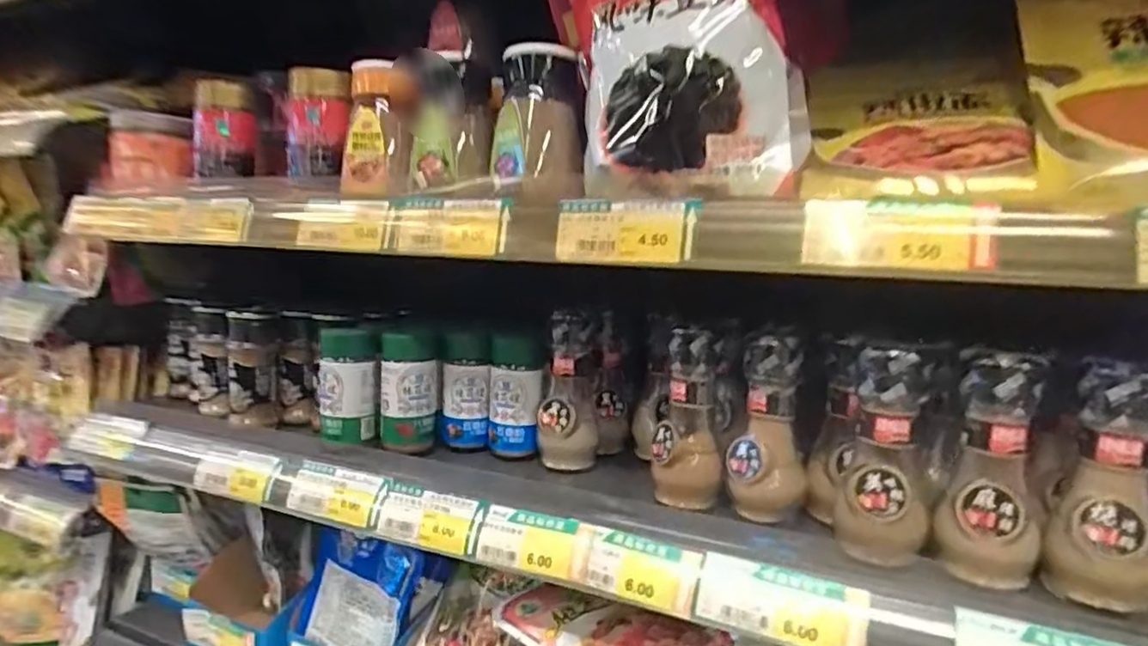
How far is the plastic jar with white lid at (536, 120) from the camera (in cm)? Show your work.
Edges: (544, 42), (540, 197)
True size ≈ 10.8 cm
Size in the image = sqrt((544 - 540)^2 + (197 - 42)^2) = 155 px
Focal length ≈ 650 px
Distance from the camera = focal length * true size / size in the image = 650 * 10.8 / 155 = 45.3 cm
